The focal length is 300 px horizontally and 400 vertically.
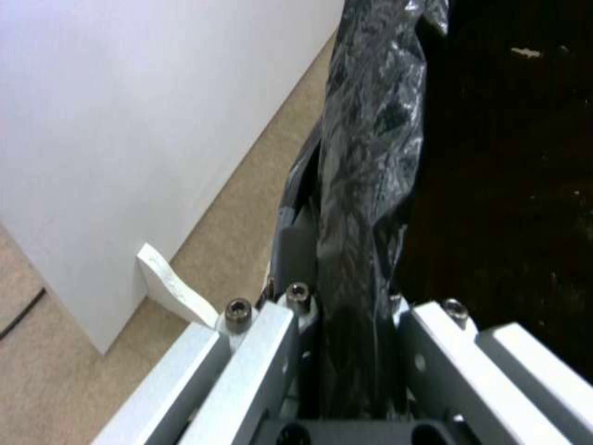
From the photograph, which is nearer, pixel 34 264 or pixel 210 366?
pixel 210 366

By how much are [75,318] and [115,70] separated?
0.825 feet

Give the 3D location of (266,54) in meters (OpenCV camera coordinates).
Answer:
(-0.067, -0.289, 0.693)

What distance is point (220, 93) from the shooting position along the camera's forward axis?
568mm

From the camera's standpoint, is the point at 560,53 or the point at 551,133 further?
the point at 551,133

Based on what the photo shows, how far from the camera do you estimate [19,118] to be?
0.917 ft

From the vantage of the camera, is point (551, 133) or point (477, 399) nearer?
point (477, 399)

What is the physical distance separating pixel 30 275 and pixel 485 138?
2.356 feet

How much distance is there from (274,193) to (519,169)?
55.2 centimetres

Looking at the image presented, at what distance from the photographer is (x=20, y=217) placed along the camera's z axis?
30.4 centimetres

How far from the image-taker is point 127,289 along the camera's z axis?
481 mm

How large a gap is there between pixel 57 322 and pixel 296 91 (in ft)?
2.352

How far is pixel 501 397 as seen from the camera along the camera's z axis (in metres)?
0.061

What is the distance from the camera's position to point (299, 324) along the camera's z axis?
94 millimetres

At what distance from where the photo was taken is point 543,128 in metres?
0.172

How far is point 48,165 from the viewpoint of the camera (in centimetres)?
31.5

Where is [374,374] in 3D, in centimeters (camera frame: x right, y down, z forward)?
(2.1, 3.1, 8.1)
